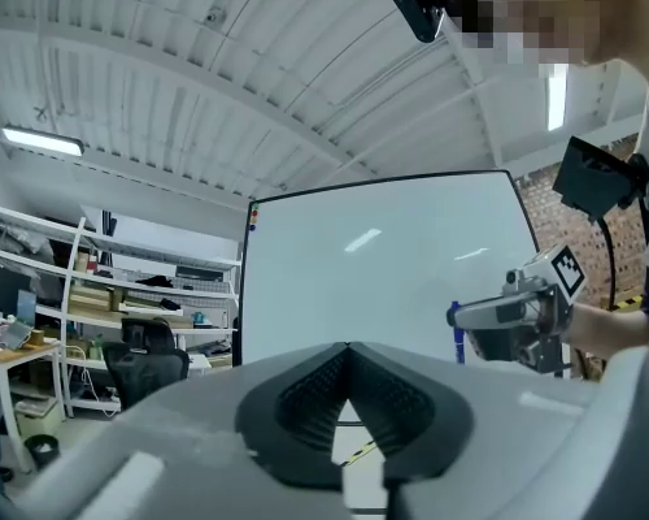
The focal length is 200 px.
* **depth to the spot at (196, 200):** 2.565 m
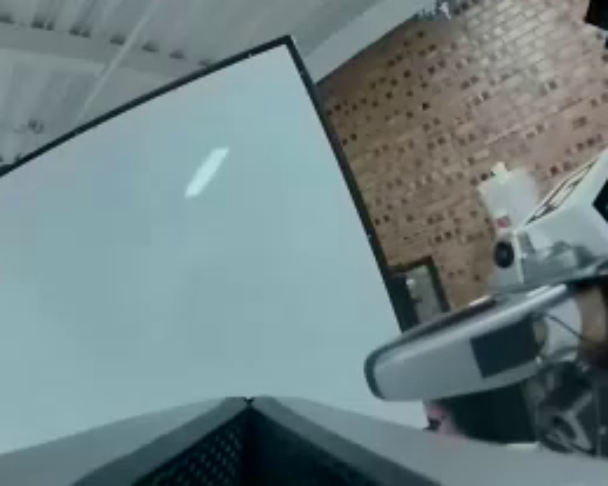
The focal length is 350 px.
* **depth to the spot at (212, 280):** 0.668 m
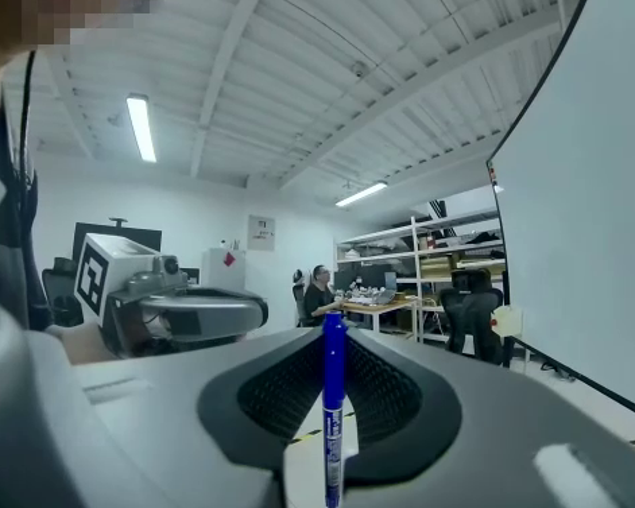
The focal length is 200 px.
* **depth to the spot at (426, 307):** 2.589 m
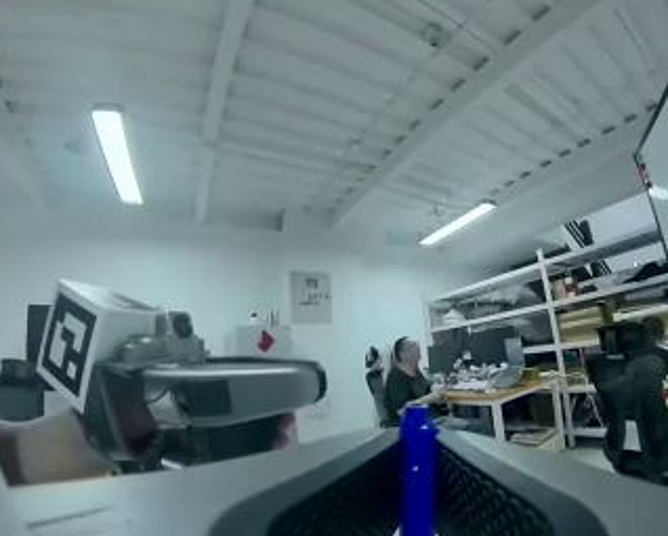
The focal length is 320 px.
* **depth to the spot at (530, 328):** 4.269 m
